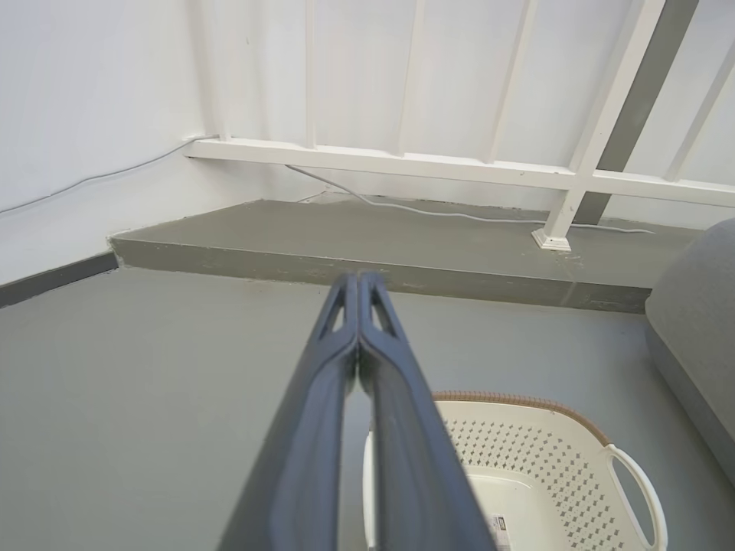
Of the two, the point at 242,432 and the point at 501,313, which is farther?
the point at 501,313

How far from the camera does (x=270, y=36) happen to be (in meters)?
0.782

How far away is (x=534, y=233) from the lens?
958 mm

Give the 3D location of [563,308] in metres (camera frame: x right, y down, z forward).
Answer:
(0.437, 0.073, 0.857)

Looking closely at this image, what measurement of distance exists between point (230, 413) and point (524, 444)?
1.412 ft

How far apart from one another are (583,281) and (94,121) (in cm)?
103.5

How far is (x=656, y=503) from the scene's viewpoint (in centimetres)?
38.1

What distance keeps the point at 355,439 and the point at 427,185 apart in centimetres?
77.2

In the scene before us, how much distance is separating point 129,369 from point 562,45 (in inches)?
46.07

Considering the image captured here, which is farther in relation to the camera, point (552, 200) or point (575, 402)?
point (552, 200)

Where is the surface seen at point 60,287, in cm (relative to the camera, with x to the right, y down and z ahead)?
(-66.7, 2.7, 75.4)

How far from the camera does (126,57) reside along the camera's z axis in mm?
624

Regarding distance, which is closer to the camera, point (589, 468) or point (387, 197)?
point (589, 468)

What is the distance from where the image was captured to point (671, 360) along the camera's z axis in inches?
25.16

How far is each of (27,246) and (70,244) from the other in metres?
0.074

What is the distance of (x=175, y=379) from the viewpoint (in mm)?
616

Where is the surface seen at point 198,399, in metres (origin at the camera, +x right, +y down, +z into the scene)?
(-0.274, 0.202, 0.592)

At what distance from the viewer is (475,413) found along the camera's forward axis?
1.620 feet

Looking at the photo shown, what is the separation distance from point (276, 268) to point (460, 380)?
444 mm

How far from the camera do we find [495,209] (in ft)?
3.512

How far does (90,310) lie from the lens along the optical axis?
715mm

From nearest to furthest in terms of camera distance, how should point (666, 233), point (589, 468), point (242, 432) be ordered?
1. point (589, 468)
2. point (242, 432)
3. point (666, 233)

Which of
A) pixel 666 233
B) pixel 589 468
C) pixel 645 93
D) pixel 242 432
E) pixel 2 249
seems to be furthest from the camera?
pixel 666 233
